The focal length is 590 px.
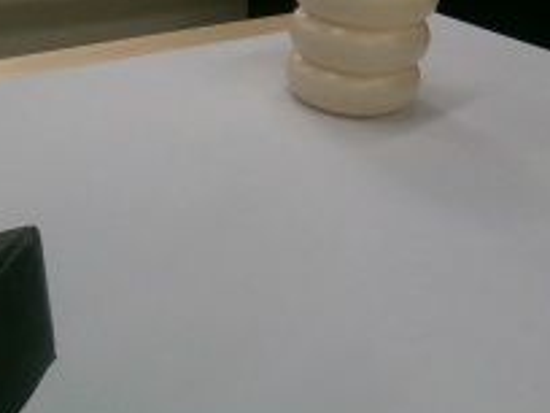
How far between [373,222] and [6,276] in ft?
0.829

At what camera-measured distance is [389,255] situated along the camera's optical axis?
29.1 centimetres

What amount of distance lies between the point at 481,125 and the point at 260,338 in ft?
0.903

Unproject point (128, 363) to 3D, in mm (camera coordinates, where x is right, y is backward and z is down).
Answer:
(-56, -220, 59)

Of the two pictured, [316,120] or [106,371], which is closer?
[106,371]

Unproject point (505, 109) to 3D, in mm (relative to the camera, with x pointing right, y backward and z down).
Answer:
(181, -462, -76)

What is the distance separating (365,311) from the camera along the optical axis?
0.255 m

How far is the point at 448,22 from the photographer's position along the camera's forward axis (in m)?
0.661

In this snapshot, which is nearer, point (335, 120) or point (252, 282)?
point (252, 282)

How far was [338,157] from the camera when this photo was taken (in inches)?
14.61

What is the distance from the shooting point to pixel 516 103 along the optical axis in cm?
47.4

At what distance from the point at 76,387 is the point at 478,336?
16.2 cm

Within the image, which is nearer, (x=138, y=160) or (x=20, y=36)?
(x=138, y=160)

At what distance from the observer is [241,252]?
0.926ft

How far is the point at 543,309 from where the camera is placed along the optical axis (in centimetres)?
26.7

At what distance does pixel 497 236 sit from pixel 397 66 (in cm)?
15.2

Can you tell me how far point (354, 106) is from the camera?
415mm

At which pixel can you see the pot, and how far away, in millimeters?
(362, 33), 391 millimeters
